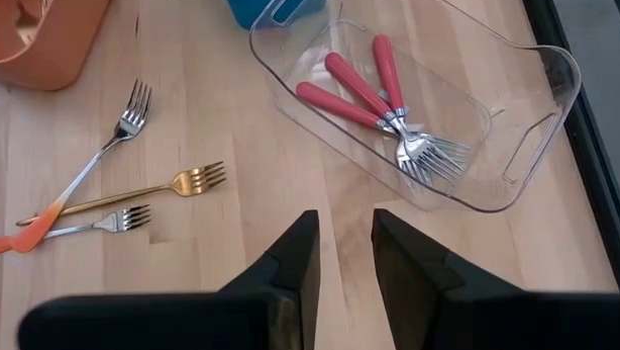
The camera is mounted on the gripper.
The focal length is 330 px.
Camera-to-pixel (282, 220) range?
341 millimetres
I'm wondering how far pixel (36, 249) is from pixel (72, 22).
227 millimetres
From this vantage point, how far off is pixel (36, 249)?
322 millimetres
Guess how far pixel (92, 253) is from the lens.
324 millimetres
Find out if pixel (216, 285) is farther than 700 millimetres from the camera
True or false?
false
